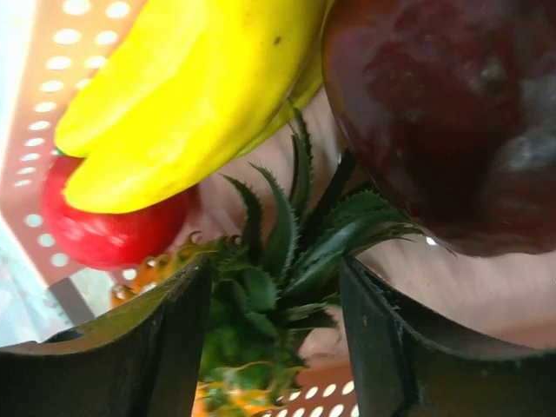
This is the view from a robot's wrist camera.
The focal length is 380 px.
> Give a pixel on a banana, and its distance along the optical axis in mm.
<187, 95>, 126 mm
